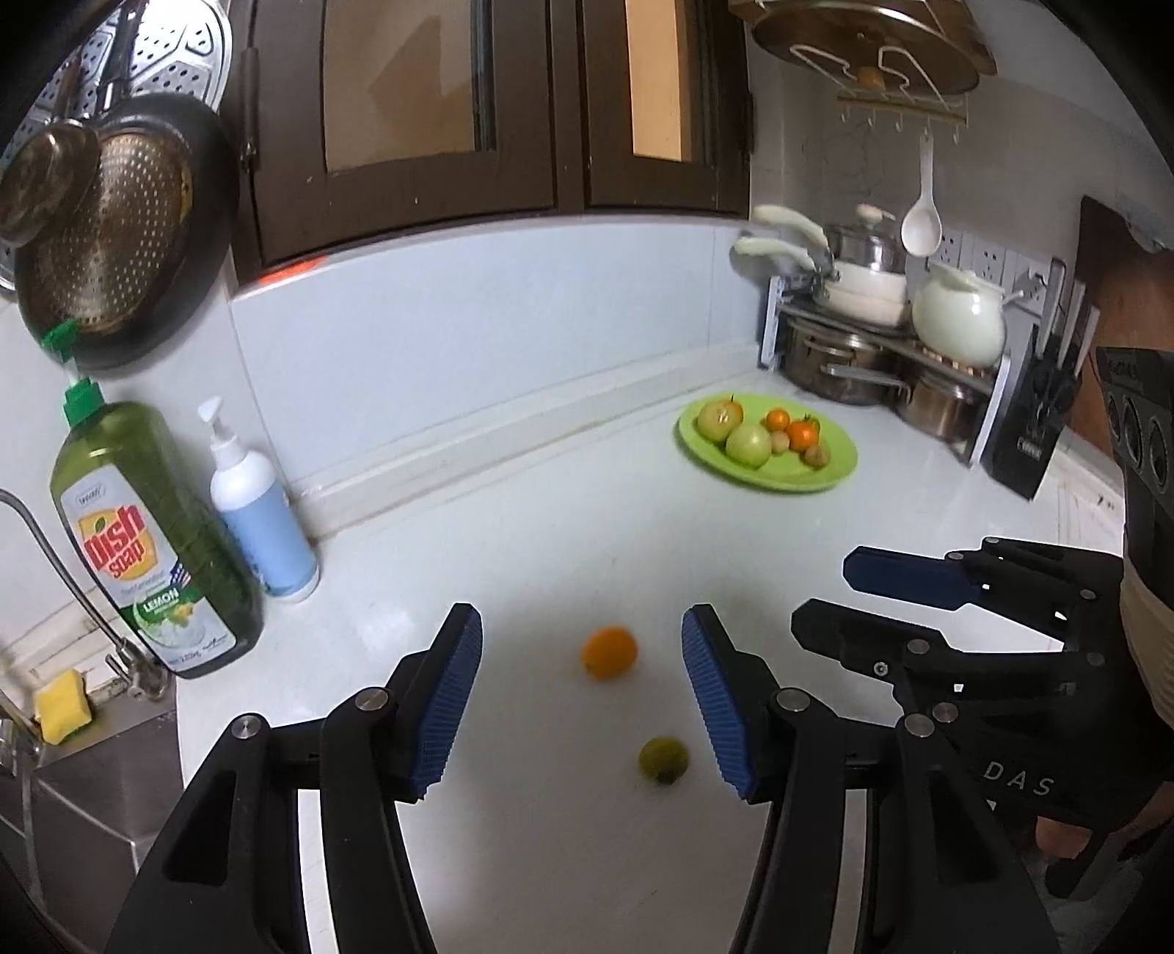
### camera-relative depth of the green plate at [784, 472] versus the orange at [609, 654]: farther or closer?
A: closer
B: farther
B

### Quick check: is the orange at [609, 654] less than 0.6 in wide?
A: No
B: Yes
A

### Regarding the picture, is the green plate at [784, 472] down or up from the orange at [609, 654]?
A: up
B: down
A

